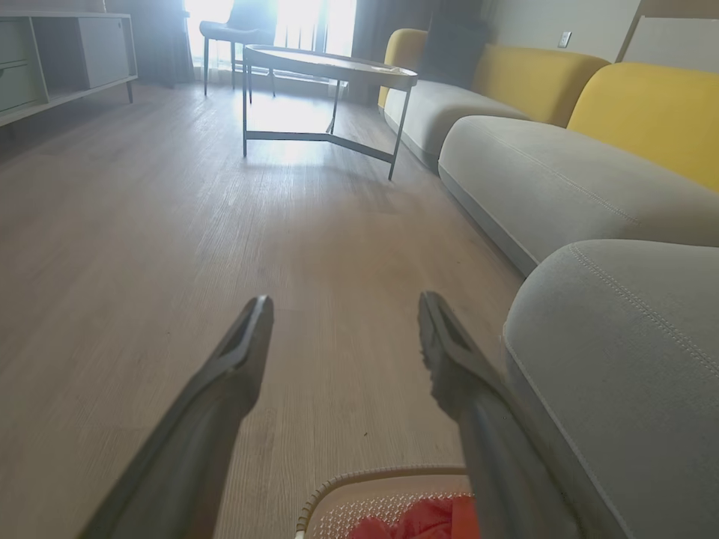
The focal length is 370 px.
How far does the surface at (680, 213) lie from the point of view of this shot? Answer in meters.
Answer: 0.83 m
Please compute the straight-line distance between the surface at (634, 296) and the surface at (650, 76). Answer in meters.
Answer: 1.58 m
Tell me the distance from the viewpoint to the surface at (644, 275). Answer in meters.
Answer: 0.53 m
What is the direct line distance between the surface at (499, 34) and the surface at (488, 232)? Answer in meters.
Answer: 2.77 m
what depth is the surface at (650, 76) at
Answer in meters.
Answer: 1.50 m
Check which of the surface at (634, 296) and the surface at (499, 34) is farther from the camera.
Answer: the surface at (499, 34)
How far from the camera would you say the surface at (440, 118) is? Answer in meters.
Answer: 1.82 m
